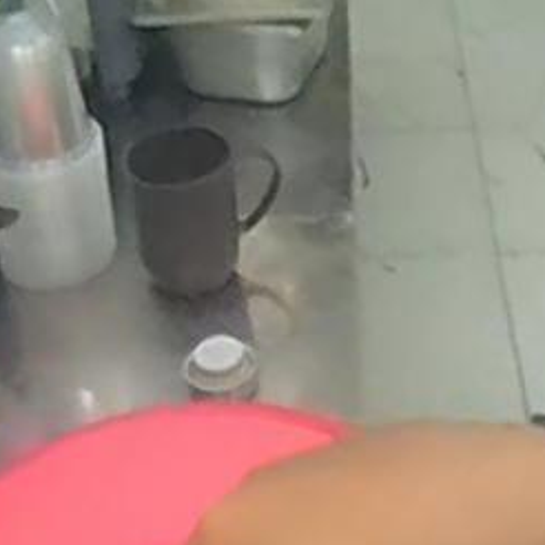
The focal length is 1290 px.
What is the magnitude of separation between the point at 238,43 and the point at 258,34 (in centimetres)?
2.7

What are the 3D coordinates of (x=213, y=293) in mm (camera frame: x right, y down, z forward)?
(-43, 15, 946)

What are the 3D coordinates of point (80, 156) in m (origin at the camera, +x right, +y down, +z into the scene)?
(-0.138, -0.083, 0.924)

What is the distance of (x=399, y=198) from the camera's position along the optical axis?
222.0 cm

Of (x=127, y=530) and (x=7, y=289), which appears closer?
(x=127, y=530)

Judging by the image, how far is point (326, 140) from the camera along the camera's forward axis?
3.701ft

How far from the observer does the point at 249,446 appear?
0.74 m

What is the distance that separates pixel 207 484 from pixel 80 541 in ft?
0.25

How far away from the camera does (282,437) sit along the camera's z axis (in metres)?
0.75

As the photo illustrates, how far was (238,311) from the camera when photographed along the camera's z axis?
0.95 metres

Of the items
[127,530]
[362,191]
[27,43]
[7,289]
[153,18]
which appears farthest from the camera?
[362,191]

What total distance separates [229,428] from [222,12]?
450 millimetres

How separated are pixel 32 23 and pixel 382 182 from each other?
1463 millimetres

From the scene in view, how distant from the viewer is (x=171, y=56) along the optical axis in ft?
3.71

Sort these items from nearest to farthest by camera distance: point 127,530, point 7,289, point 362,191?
point 127,530 < point 7,289 < point 362,191

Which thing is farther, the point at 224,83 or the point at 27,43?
the point at 224,83

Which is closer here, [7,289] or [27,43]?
[27,43]

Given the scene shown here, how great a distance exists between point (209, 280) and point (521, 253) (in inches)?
51.36

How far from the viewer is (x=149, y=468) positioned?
2.384 ft

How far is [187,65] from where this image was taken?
1.13m

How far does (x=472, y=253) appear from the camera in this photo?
2.07 metres

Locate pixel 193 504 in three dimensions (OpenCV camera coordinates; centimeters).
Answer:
(-4.2, 12.3, 70.9)

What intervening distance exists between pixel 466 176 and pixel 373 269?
0.940ft
